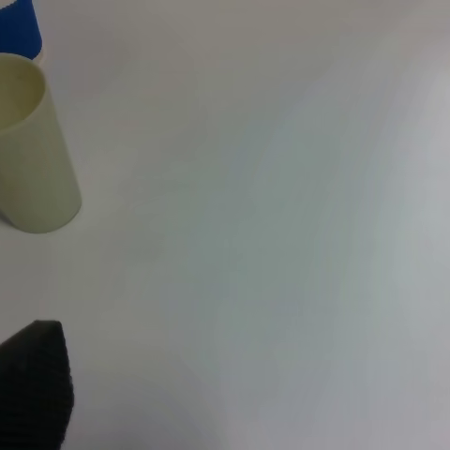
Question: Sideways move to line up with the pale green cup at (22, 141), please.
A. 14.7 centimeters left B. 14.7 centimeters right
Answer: A. 14.7 centimeters left

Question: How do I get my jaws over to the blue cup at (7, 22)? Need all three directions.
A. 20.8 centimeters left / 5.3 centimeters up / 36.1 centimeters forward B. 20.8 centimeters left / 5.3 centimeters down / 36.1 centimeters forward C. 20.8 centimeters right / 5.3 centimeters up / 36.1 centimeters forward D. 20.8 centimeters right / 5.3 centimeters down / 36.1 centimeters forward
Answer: A. 20.8 centimeters left / 5.3 centimeters up / 36.1 centimeters forward

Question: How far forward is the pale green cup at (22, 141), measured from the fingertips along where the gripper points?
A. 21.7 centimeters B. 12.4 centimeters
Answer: A. 21.7 centimeters

